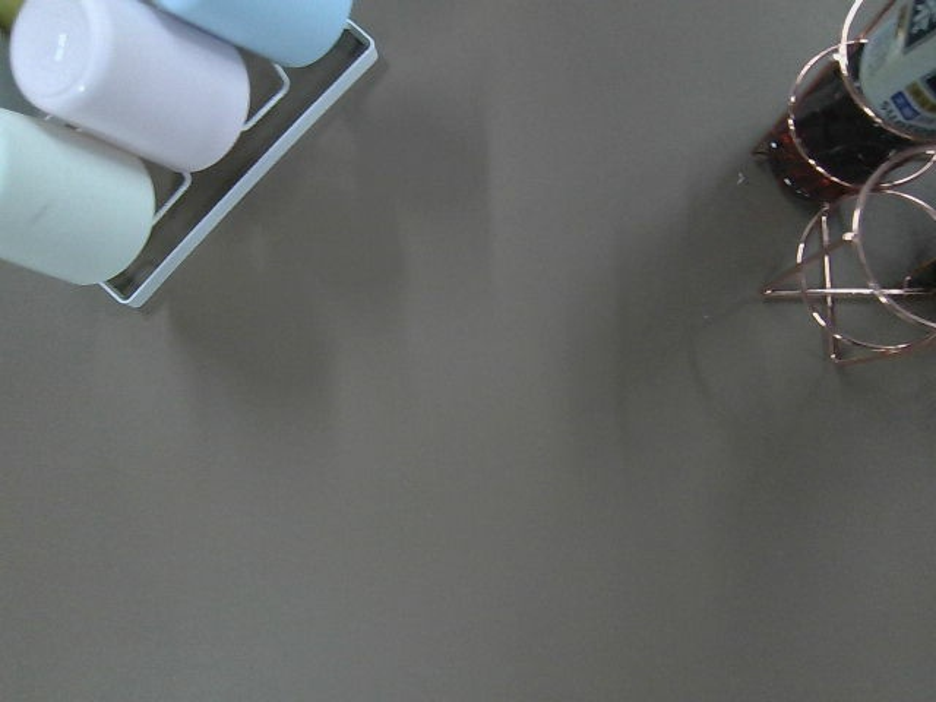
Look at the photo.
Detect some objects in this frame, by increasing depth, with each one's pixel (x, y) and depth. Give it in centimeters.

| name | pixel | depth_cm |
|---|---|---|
| white cup | [132, 75] | 29.8 |
| white cup | [76, 208] | 30.8 |
| dark glass bottle | [847, 144] | 34.0 |
| white cup rack | [192, 205] | 43.7 |

